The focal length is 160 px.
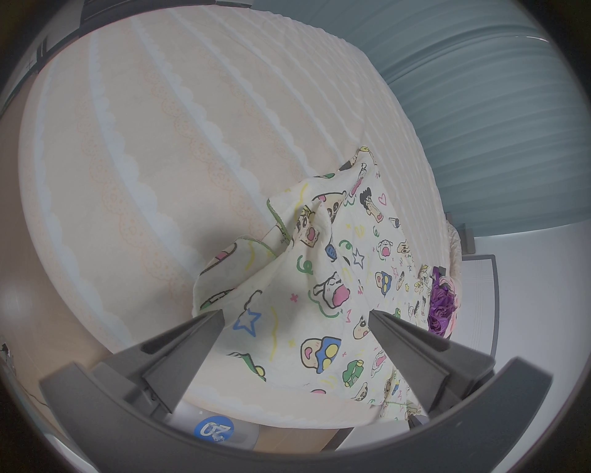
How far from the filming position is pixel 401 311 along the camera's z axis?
0.29 metres

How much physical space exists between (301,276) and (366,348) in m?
0.17

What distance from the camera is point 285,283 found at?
13.4 centimetres

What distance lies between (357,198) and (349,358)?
22.4 cm

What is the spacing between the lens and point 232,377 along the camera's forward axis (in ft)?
0.33

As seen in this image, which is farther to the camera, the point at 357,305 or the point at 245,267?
the point at 357,305

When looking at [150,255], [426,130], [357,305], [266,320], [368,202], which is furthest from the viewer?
[426,130]

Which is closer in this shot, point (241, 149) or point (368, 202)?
point (241, 149)

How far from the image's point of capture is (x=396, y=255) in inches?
11.62

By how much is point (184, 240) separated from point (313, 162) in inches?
6.39

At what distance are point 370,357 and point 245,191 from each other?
0.947 ft

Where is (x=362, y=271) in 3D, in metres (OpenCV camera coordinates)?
(0.091, 0.047, 0.203)

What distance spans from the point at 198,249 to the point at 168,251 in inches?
0.84

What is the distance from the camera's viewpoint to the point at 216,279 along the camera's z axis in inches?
4.08

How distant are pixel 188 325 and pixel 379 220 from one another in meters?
0.28

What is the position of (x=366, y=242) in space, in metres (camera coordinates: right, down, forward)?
(0.104, 0.008, 0.222)

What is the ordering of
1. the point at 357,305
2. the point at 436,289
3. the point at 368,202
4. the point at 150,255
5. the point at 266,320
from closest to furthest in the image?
the point at 150,255, the point at 266,320, the point at 357,305, the point at 368,202, the point at 436,289

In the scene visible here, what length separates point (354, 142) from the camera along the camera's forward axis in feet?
0.82

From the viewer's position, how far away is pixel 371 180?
0.805 ft

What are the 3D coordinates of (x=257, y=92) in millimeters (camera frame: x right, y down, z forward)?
(-45, -175, 150)

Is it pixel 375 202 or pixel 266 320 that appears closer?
pixel 266 320

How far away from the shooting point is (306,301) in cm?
13.7

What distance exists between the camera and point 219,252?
0.369 ft
